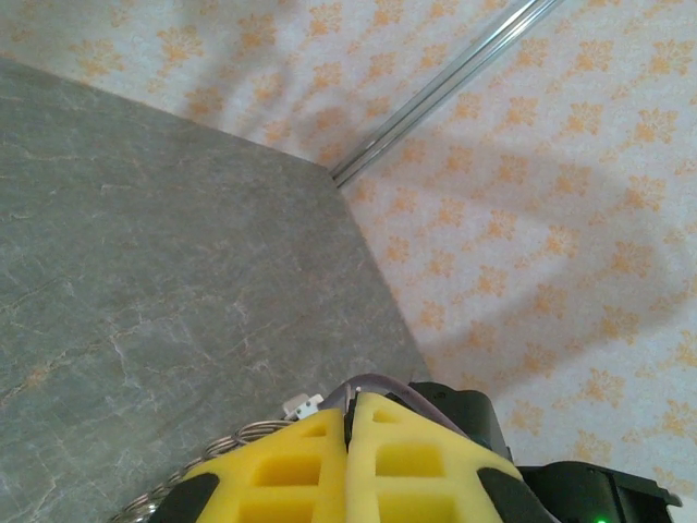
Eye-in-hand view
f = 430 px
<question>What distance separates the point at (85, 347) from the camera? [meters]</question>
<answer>0.340 meters</answer>
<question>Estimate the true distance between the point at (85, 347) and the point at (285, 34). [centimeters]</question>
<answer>44.7 centimeters</answer>
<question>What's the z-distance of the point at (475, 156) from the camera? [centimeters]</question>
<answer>74.2 centimeters</answer>
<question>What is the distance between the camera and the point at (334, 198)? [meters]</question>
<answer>0.816 meters</answer>
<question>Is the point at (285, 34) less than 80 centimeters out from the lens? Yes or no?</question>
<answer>yes</answer>
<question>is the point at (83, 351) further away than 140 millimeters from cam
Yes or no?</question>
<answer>yes</answer>
